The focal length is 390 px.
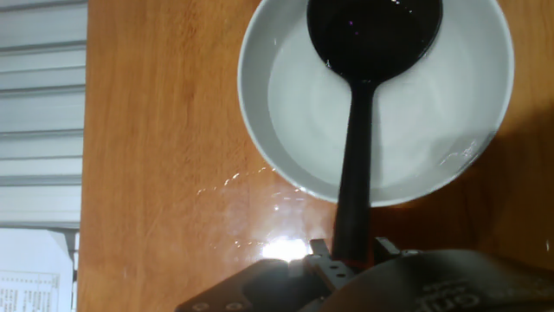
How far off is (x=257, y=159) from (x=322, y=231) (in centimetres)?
8.5

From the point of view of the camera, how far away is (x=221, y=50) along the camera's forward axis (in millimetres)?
369

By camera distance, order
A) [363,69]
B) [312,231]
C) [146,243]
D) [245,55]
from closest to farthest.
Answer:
1. [245,55]
2. [363,69]
3. [312,231]
4. [146,243]

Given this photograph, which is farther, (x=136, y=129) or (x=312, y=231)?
(x=136, y=129)

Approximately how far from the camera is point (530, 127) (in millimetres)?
317

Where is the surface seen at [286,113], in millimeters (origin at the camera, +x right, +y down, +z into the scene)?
(4, -36, 324)

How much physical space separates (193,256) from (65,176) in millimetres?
154

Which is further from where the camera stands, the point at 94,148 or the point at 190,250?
the point at 94,148

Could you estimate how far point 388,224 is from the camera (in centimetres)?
32.8

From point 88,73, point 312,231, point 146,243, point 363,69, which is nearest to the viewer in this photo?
point 363,69

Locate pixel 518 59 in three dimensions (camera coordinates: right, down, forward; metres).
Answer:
(0.195, -0.081, 0.323)

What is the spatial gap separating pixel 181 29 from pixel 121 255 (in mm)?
220

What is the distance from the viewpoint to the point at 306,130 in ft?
1.072

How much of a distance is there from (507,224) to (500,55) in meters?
0.138

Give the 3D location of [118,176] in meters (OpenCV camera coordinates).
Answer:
(-0.156, 0.018, 0.374)

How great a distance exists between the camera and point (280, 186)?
34.6cm

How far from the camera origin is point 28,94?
40.3 cm

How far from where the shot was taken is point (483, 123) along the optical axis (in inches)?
10.36

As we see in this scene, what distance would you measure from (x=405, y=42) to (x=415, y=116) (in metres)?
0.058

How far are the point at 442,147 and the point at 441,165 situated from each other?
0.020 meters

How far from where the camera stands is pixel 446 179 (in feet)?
0.823

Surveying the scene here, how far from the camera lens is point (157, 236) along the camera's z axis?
14.18 inches

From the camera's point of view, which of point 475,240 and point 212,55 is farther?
point 212,55
